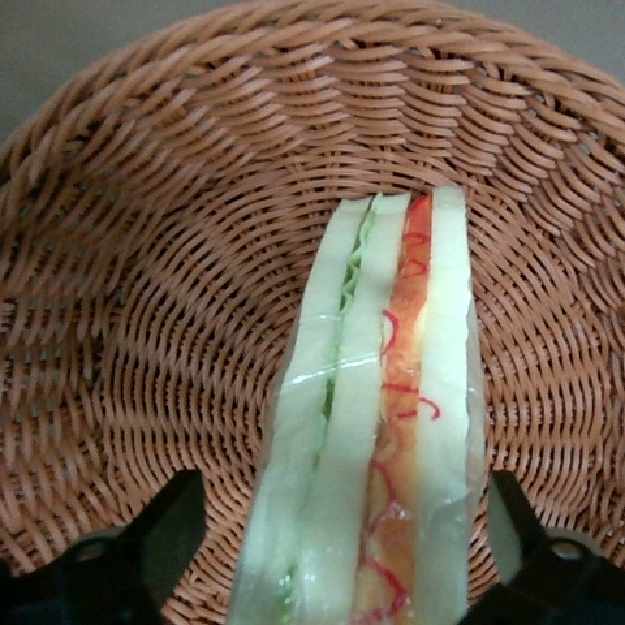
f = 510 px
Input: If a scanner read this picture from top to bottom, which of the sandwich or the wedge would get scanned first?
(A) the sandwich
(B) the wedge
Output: A
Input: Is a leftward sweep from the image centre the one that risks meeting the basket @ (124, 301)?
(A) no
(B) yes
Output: B
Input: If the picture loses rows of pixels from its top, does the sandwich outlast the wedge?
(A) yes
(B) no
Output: B
